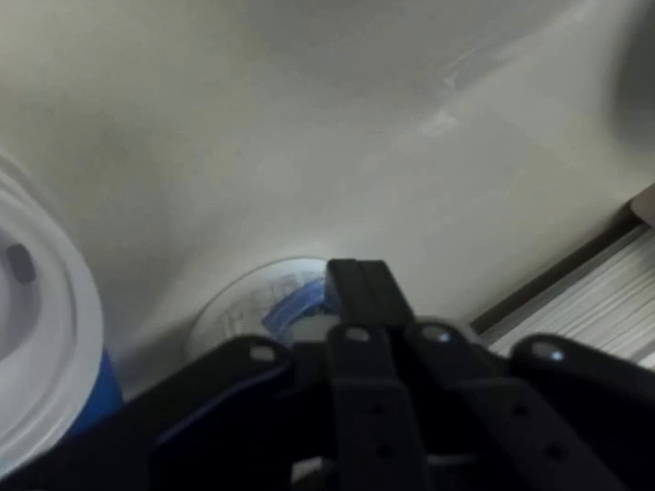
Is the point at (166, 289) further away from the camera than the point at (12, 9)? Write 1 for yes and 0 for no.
1
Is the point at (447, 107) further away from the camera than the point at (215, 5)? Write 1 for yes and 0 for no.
1
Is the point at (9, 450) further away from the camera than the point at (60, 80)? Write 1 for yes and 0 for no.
1
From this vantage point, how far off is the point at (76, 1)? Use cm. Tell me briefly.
Somewhere near 12 cm.
